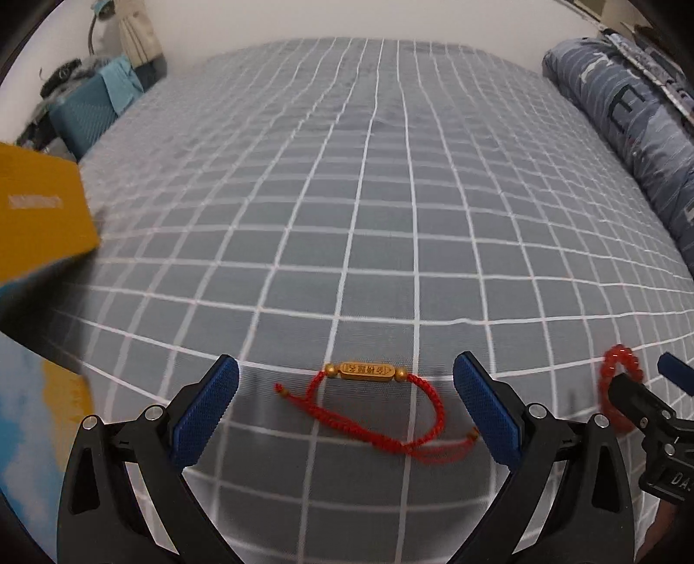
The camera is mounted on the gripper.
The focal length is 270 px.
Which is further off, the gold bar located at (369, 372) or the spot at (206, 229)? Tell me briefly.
The spot at (206, 229), I'd say.
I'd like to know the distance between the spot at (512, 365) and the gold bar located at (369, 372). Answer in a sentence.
They're about 9.2 centimeters apart.
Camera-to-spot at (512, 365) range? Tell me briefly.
Approximately 13.7 centimeters.
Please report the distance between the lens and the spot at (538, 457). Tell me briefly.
Approximately 4.5 centimeters.
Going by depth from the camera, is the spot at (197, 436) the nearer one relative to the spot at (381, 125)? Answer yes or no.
Yes.
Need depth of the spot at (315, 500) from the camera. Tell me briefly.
Depth: 10.2 centimeters.
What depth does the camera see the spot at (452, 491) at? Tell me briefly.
9.9 centimeters or so.
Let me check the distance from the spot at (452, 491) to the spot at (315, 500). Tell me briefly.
Around 7.1 centimeters.
